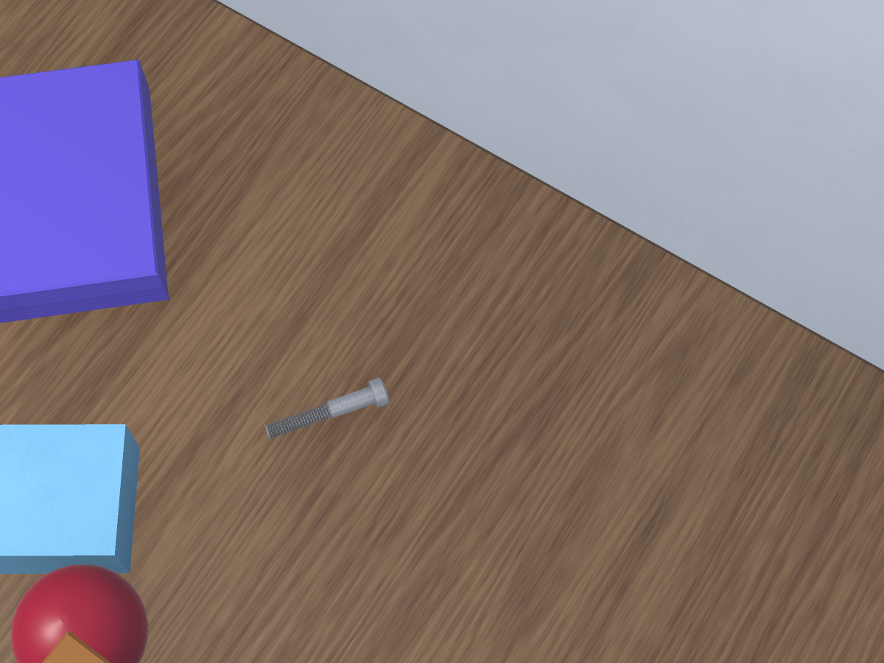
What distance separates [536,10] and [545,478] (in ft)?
1.523

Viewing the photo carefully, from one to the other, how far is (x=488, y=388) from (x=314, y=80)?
0.135m

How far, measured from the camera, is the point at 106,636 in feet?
1.353

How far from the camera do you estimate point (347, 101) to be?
1.713 ft

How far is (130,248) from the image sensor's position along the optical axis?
1.557ft

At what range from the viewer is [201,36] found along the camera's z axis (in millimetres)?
533

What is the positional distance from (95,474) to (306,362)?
0.080 m

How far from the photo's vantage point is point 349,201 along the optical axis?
0.506 metres

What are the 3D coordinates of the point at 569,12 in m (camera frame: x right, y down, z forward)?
(0.075, -0.188, 0.846)

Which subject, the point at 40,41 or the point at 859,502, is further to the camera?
the point at 40,41

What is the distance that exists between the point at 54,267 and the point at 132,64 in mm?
81

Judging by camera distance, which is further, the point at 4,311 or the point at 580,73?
the point at 580,73

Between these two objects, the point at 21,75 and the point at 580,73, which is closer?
the point at 21,75

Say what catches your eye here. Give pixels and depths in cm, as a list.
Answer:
- bolt (333, 408): 46.9 cm

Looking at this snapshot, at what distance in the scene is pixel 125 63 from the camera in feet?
1.647

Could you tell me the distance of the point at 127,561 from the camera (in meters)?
0.452

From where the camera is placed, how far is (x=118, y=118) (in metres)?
0.494

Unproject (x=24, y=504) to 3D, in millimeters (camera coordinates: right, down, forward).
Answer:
(-128, 53, 439)
